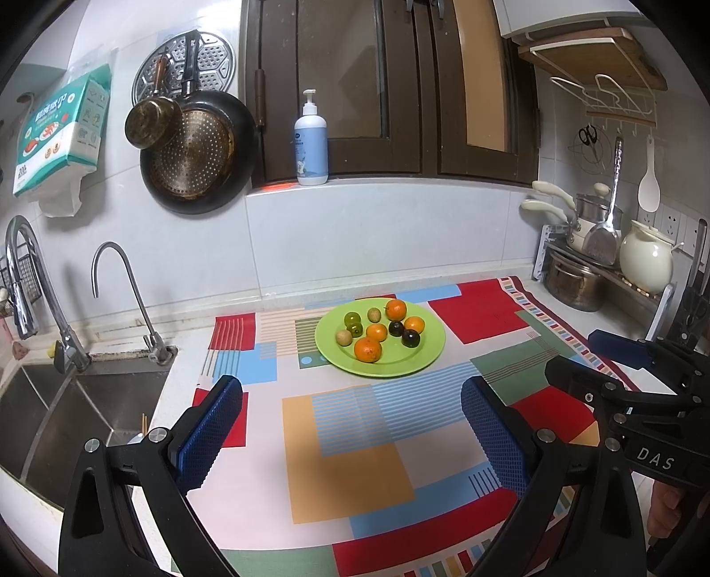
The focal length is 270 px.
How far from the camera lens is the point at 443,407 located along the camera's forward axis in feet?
1.086

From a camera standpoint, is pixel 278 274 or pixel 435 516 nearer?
pixel 435 516

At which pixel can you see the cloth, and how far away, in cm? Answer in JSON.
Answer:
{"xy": [355, 466], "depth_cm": 26.4}

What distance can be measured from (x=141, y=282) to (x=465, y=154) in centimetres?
78.7

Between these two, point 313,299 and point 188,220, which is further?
point 313,299

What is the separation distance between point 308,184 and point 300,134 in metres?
0.098

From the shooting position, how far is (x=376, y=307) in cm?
53.5

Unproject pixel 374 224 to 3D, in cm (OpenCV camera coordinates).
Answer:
(4.5, -15.1, 51.9)

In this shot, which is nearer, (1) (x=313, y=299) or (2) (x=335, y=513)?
(2) (x=335, y=513)

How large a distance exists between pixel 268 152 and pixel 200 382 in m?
0.437

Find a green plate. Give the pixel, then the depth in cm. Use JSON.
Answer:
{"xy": [422, 355], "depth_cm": 40.7}

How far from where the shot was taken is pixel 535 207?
0.528 meters

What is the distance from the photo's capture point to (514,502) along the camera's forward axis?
194mm

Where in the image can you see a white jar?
[646,258]

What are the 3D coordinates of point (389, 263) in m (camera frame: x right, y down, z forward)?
(0.079, -0.079, 0.568)

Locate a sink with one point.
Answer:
[67, 400]

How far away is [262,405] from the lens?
344 mm

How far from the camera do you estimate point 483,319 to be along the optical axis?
0.505 m

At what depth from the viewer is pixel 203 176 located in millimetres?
365

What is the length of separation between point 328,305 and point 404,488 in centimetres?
38.2

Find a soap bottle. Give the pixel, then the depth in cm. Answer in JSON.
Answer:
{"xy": [311, 142], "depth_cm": 42.2}

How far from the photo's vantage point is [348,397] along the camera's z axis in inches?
14.08
